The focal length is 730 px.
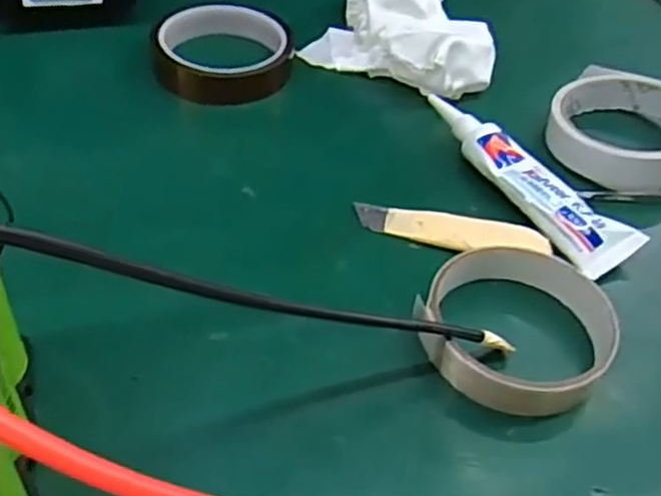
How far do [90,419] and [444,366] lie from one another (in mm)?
151

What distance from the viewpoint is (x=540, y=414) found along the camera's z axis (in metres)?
0.311

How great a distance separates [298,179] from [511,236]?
121 millimetres

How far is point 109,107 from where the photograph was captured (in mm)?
454

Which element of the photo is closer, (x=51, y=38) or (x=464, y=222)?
(x=464, y=222)

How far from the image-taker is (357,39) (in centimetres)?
49.6

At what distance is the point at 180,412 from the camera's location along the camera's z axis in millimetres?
300

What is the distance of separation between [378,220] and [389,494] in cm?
15.3

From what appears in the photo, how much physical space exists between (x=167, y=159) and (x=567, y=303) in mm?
229

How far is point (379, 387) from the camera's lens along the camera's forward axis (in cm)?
32.0

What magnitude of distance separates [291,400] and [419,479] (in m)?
0.062

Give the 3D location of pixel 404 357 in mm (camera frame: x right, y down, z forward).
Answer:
(33, 50, 332)

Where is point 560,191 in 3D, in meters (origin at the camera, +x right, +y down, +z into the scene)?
(0.121, -0.029, 0.394)

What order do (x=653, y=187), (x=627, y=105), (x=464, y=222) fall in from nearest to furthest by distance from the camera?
(x=464, y=222) < (x=653, y=187) < (x=627, y=105)

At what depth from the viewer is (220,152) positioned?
0.431 m

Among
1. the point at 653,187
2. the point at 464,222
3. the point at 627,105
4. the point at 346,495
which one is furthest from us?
the point at 627,105

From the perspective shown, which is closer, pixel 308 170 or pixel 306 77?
pixel 308 170

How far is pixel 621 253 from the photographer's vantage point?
374mm

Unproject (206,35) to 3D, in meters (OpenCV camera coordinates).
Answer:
(-0.082, -0.140, 0.485)

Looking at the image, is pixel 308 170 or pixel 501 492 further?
pixel 308 170

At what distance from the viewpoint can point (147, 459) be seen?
28.1 cm

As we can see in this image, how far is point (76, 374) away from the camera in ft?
0.998
